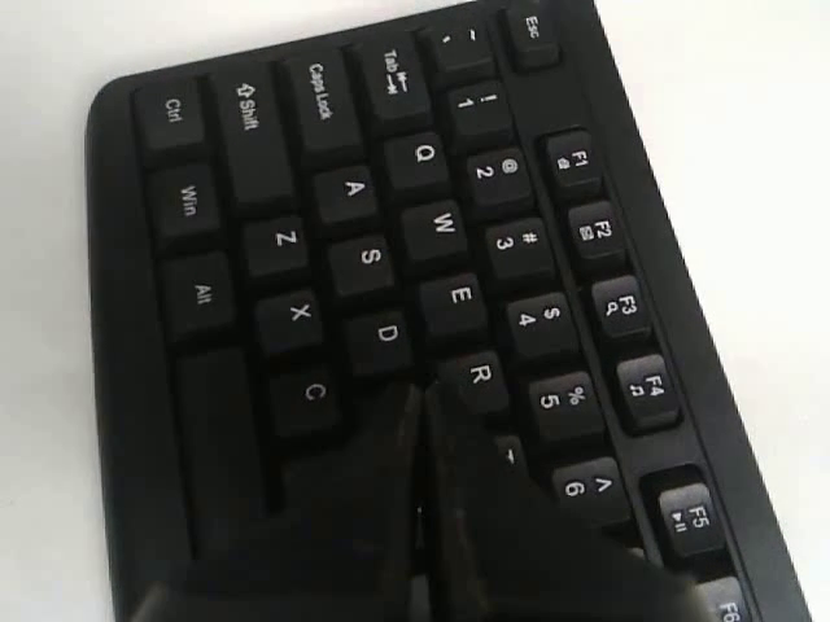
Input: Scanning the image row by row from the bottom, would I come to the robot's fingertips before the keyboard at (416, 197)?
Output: Yes.
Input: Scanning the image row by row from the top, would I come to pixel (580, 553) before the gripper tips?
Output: No.
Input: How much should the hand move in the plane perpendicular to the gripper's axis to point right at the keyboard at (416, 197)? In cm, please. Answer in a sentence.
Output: The in-plane displacement between the gripper axis and the keyboard amounts to 0.0 cm to the left and 3.9 cm up.
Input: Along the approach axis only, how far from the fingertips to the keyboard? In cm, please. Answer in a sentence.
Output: The gripper's remaining advance to be level with the keyboard is 5.5 cm.
